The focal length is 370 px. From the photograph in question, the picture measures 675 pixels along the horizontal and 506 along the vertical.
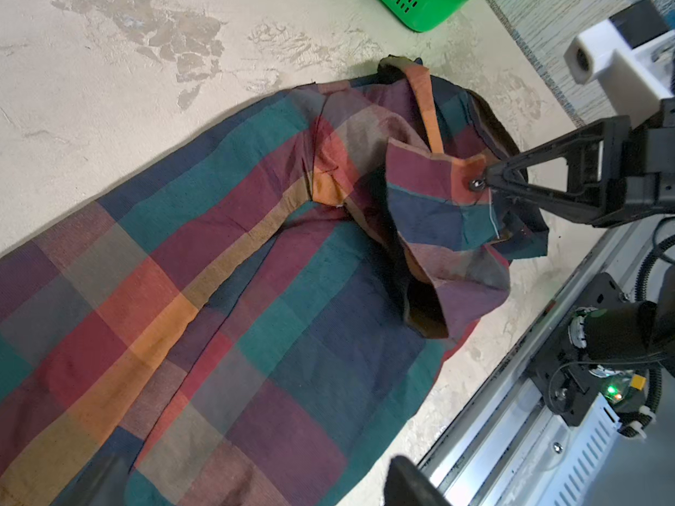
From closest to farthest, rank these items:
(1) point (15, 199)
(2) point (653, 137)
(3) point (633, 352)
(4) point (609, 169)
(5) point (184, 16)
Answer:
1. (1) point (15, 199)
2. (2) point (653, 137)
3. (4) point (609, 169)
4. (5) point (184, 16)
5. (3) point (633, 352)

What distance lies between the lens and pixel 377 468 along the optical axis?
31.3 cm

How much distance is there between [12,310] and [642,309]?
1.781 ft

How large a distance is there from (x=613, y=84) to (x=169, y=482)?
41.7cm

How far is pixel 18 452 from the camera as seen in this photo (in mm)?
173

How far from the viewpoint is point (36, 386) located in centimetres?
19.0

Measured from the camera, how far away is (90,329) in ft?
0.70

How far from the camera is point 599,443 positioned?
44.6 cm

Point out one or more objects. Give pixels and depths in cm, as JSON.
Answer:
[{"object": "button", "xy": [477, 184], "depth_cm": 35.9}]

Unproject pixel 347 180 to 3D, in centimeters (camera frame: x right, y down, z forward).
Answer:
(0.4, -6.1, 34.2)

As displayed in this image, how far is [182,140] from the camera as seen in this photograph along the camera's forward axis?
12.24 inches

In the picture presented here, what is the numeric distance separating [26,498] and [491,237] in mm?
393

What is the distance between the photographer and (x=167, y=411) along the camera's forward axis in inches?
8.88

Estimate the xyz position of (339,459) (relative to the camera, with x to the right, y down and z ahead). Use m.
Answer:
(-0.001, 0.144, 0.273)

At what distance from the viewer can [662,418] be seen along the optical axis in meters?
0.51

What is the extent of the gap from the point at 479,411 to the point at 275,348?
0.22 meters

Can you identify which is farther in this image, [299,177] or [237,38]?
[237,38]

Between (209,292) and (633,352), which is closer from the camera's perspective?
(209,292)
